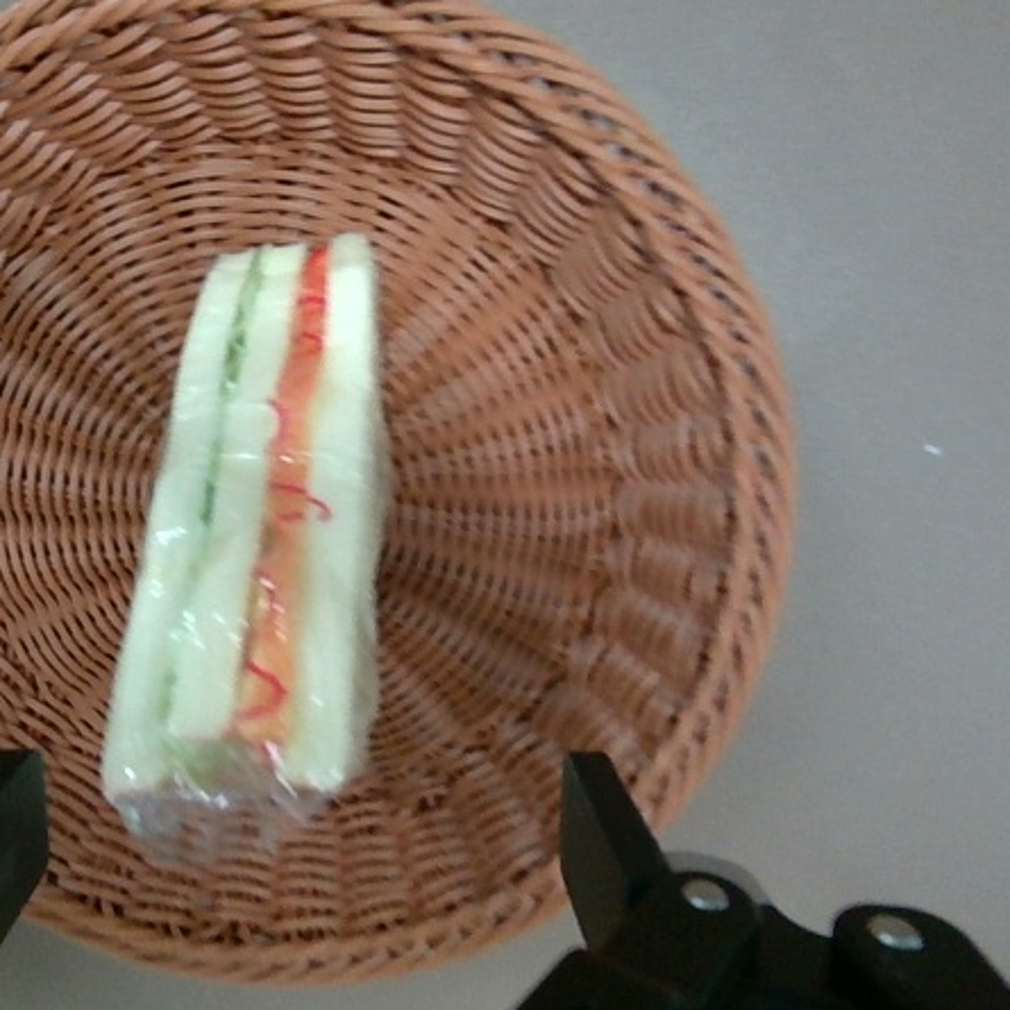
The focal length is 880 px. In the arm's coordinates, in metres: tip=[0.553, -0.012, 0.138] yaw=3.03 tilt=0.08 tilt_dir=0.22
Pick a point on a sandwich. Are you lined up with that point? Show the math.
Sandwich: at (255, 541)
Where the gripper would land: (320, 728)
Gap right in the picture: about -0.018 m
Gap up in the picture: about 0.032 m
Picture right, in the arm's axes = (cos(yaw), sin(yaw)) = (cos(3.03), sin(3.03)) = (-0.994, 0.111)
Picture up, in the arm's axes = (-sin(yaw), cos(yaw)) = (-0.111, -0.994)
Move = gap right * picture right + gap up * picture up = -0.018 * (-0.994, 0.111) + 0.032 * (-0.111, -0.994) = (0.014, -0.034) m
New position = tip + move = (0.553, -0.012) + (0.014, -0.034) = (0.567, -0.046) m
Length of the move = sqrt(0.014^2 + (-0.034)^2) = 0.037 m
Lined up (within 0.02 m)? 0.037 >= 0.02, so no
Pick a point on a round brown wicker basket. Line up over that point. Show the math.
Round brown wicker basket: at (641, 268)
Where the gripper would land: (320, 728)
Gap right in the picture: about 0.076 m
Gap up in the picture: about 0.093 m
Picture right, in the arm's axes = (cos(yaw), sin(yaw)) = (cos(3.03), sin(3.03)) = (-0.994, 0.111)
Picture up, in the arm's axes = (-sin(yaw), cos(yaw)) = (-0.111, -0.994)
Move = gap right * picture right + gap up * picture up = 0.076 * (-0.994, 0.111) + 0.093 * (-0.111, -0.994) = (-0.086, -0.084) m
New position = tip + move = (0.553, -0.012) + (-0.086, -0.084) = (0.467, -0.096) m
Length of the move = sqrt((-0.086)^2 + (-0.084)^2) = 0.120 m
Lined up before the move (within 0.02 m)? 0.120 >= 0.02, so no
